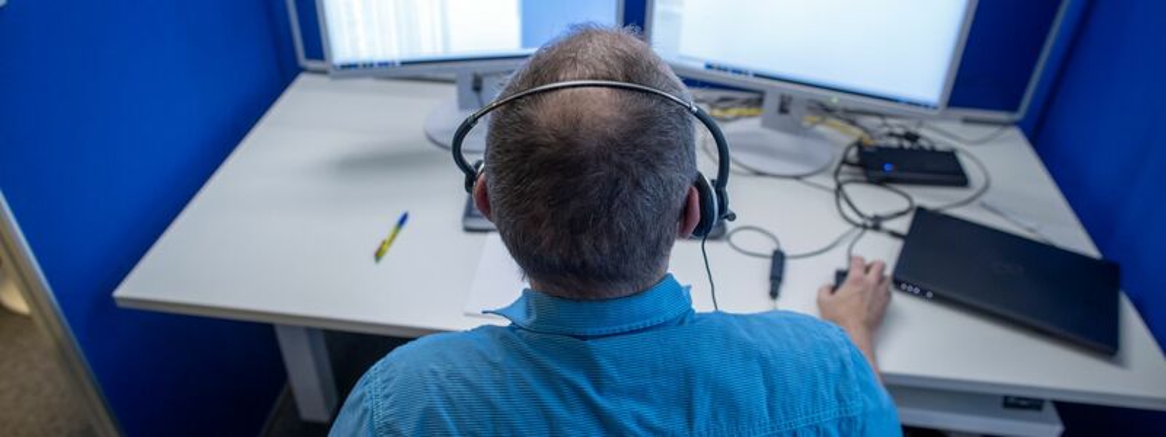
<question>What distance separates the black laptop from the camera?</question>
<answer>1.19 m</answer>
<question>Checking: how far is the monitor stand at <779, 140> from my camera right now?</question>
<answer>1.50 m</answer>
